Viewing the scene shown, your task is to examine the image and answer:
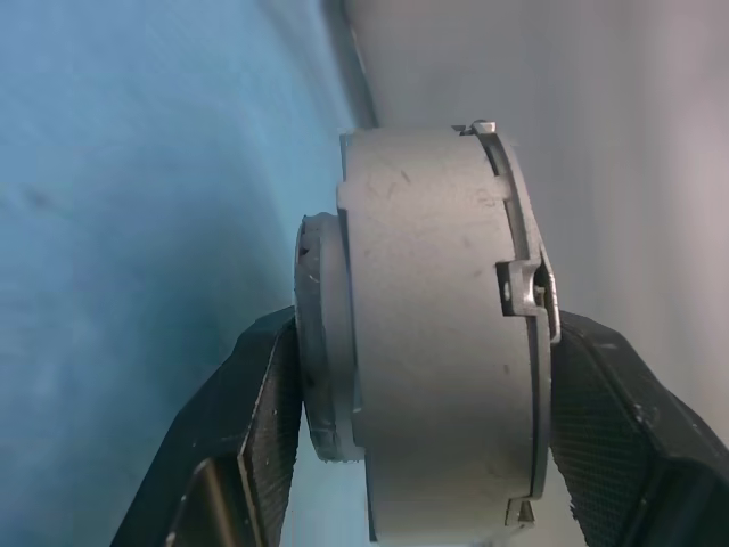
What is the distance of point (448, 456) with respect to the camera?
75 millimetres

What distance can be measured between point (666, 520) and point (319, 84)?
32.2 cm

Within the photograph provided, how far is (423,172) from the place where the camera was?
85 millimetres

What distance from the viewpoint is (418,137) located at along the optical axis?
93 millimetres

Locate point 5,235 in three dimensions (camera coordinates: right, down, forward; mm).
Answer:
(-70, -8, 86)

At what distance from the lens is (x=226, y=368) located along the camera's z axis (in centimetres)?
7.5

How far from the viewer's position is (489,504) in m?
0.081

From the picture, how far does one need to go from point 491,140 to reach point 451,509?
2.86 inches

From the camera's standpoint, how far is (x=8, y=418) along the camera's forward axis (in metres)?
0.077

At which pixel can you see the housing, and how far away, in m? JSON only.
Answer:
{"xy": [433, 341], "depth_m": 0.072}

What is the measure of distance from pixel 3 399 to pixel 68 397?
0.037ft

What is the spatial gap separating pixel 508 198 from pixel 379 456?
5.1cm

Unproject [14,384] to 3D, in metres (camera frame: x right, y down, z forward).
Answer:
(-0.063, 0.019, 0.080)

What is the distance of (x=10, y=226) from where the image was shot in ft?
0.285

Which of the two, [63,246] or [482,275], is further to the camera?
[63,246]

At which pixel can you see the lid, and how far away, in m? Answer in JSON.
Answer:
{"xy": [525, 286], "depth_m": 0.075}

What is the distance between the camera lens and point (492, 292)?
0.074 m

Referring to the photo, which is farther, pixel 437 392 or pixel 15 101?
pixel 15 101
